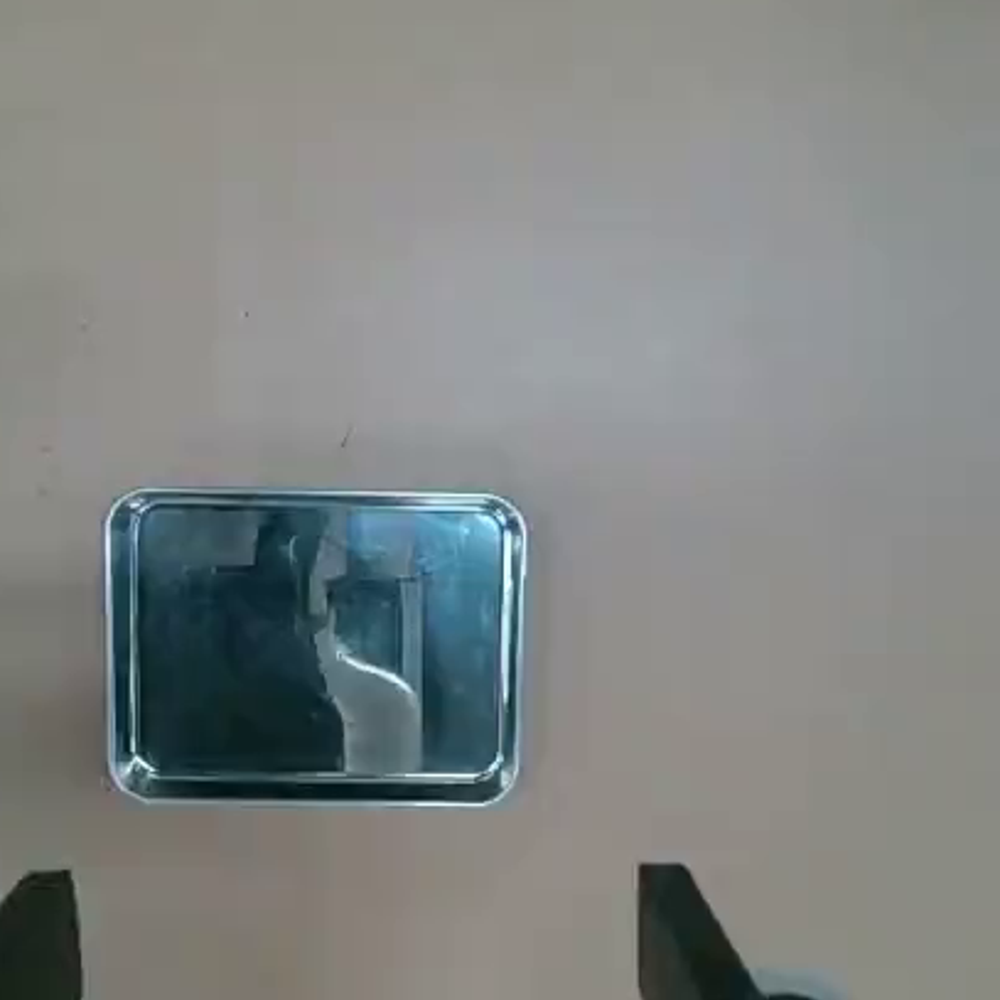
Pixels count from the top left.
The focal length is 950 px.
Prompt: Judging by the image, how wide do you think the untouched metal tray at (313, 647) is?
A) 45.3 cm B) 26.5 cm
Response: B

